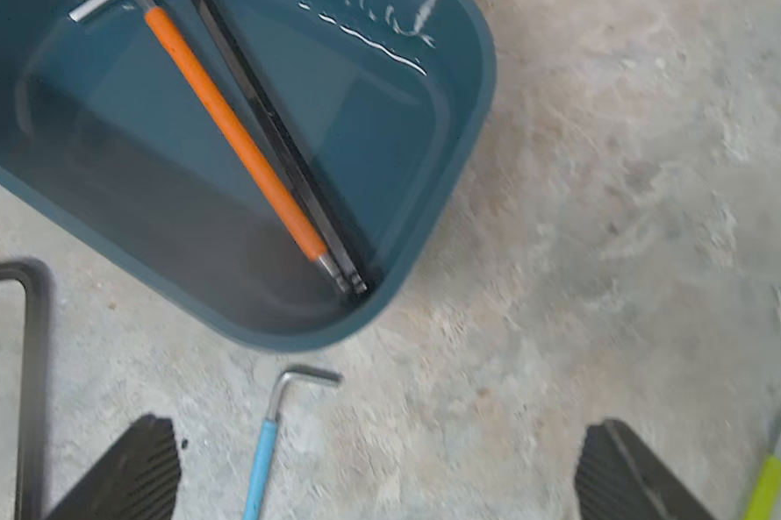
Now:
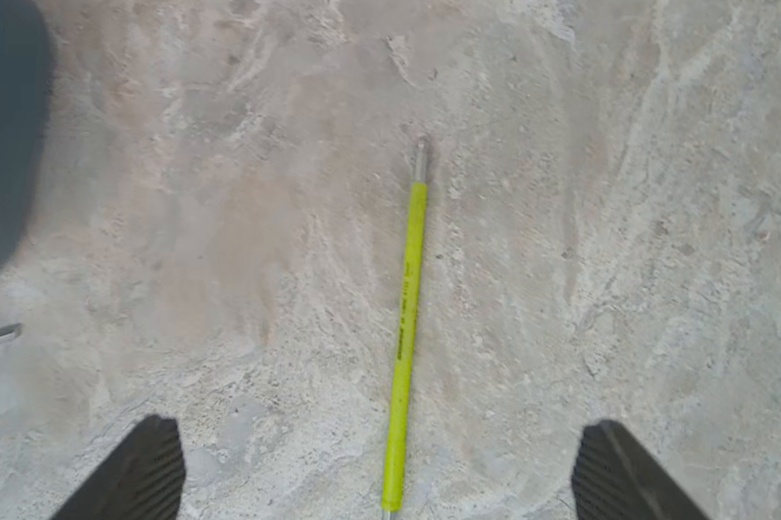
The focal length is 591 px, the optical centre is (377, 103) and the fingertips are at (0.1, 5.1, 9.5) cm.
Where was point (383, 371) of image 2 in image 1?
out of view
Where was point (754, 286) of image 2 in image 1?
out of view
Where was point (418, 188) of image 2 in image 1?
[776, 464]
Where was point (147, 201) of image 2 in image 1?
[491, 323]
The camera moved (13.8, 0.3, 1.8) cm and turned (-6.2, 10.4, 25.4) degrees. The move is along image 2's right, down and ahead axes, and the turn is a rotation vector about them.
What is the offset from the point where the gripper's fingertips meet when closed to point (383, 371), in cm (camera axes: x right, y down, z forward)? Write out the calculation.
In image 1: out of view, so can't triangulate
Depth: about 25.2 cm
Right of the camera: about 0.2 cm
Down from the camera: about 10.6 cm
From the fingertips = (right, down, depth) - fingertips = (0.2, 10.6, 25.2) - (0.1, 5.1, 9.5) = (0.1, 5.5, 15.7) cm
Between the fingers? no
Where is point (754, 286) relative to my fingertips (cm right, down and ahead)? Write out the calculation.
In image 1: out of view, so can't triangulate
Depth: about 25.7 cm
Right of the camera: about 16.4 cm
Down from the camera: about 7.4 cm
From the fingertips = (right, down, depth) - fingertips = (16.4, 7.4, 25.7) - (0.1, 5.1, 9.5) = (16.3, 2.3, 16.2) cm
Between the fingers? no
